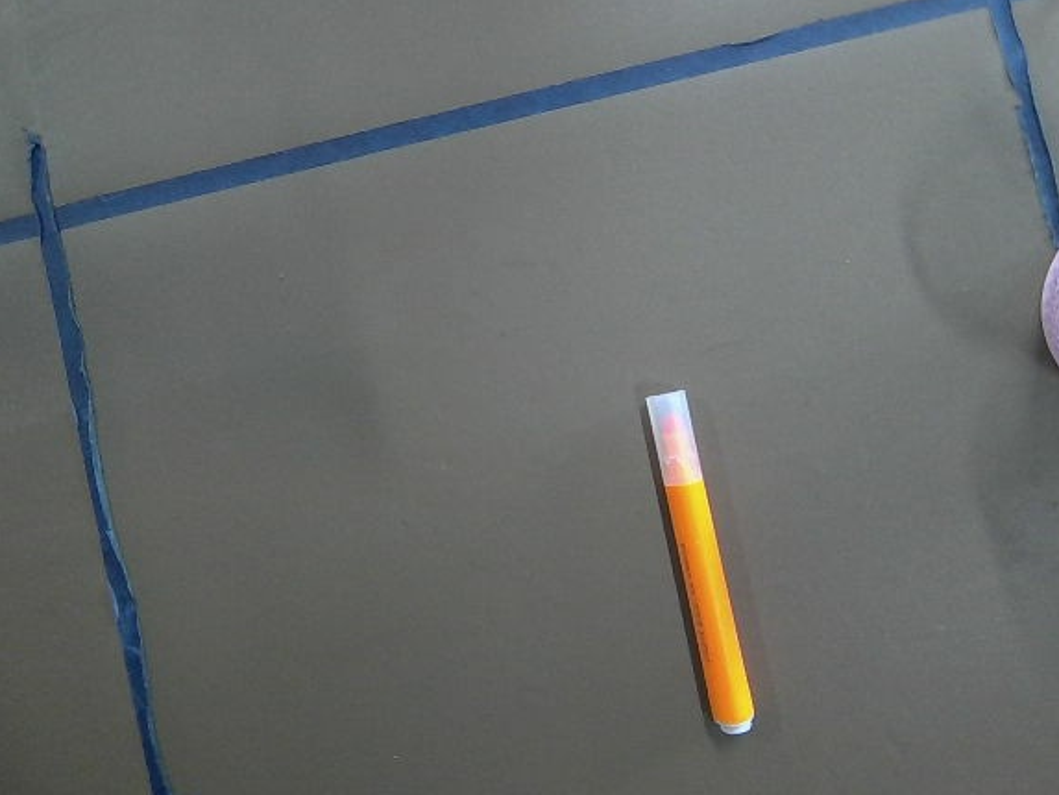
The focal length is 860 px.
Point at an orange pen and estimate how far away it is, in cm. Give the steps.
Location: (725, 679)
Edge pixels: (663, 393), (737, 733)
Apparent size = sqrt((737 - 663)^2 + (733 - 393)^2) = 348 px
Actual size ≈ 13.2 cm
Depth = focal length * actual size / apparent size = 860 * 13.2 / 348 = 32.6 cm
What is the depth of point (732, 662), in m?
0.331
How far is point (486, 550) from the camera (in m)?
0.345
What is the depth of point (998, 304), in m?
0.341
